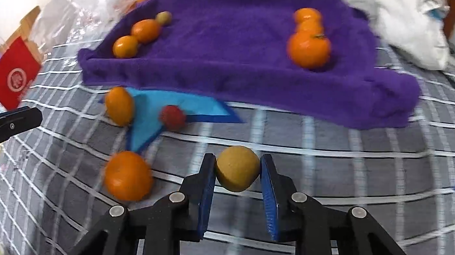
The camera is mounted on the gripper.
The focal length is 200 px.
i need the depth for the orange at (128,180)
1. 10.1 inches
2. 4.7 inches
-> 2.
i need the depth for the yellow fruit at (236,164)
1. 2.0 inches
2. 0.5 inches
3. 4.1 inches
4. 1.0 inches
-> 3.
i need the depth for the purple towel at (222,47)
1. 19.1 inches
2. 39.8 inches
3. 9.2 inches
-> 3.
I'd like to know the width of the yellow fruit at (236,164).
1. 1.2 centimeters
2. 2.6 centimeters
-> 2.
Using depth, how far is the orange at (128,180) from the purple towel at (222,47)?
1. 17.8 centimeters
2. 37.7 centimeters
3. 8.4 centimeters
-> 1.
